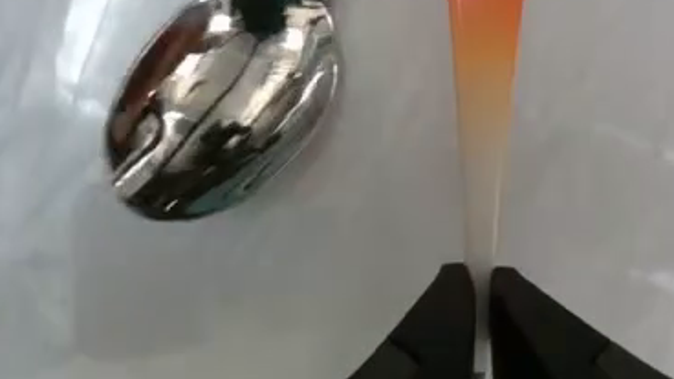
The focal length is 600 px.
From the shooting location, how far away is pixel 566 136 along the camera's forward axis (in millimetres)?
128

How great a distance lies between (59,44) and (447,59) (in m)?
0.07

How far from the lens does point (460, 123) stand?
0.12 meters

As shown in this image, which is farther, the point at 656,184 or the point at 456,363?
the point at 656,184

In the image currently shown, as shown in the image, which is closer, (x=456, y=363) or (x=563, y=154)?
(x=456, y=363)

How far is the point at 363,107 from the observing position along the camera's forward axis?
4.83 inches

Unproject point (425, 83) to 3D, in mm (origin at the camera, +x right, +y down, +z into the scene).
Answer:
(19, -22, 124)

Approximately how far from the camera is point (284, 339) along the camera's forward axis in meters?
0.13

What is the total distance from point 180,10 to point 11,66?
3.2 centimetres

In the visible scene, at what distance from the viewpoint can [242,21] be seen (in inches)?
4.52

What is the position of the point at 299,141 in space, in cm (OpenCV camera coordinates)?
(-0.7, -0.9, 11.6)

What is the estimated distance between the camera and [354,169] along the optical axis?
0.12m

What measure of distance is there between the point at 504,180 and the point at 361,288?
3.9cm

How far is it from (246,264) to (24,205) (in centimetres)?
4.2

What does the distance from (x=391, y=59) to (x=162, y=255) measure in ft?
0.20

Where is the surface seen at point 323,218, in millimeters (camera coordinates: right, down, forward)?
(-2, 6, 125)

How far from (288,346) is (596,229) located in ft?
0.24

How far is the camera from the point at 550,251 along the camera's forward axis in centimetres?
13.1

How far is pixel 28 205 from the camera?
122mm

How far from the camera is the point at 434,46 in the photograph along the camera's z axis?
0.404ft

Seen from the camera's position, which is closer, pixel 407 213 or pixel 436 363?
pixel 436 363
